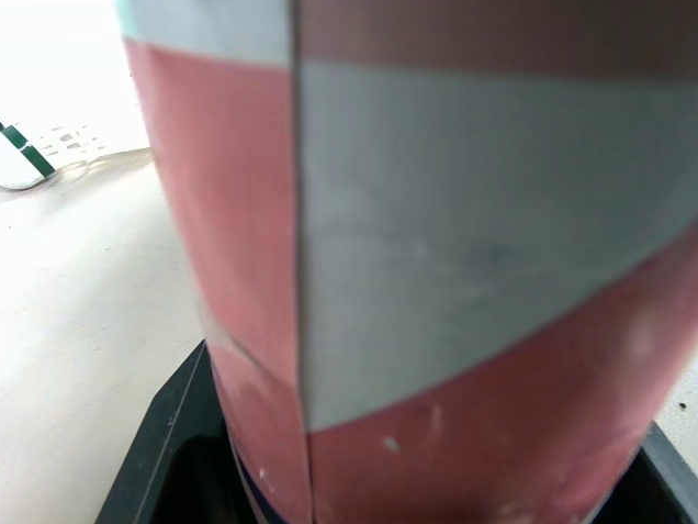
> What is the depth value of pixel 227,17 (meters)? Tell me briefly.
The distance from the camera to pixel 227,17 is 0.051 m.
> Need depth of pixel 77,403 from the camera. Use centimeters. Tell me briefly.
Seen from the camera, pixel 77,403 lies at a depth of 10.2 cm.
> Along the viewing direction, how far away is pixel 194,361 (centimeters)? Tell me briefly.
Along the camera's viewing axis, pixel 194,361 is 7.6 cm out.
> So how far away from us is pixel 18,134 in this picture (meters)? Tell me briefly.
Seen from the camera, pixel 18,134 lies at a depth of 0.206 m.
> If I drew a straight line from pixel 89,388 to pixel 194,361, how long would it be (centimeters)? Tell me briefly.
distance from pixel 89,388 to pixel 194,361 is roughly 4.9 cm
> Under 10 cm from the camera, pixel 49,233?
no
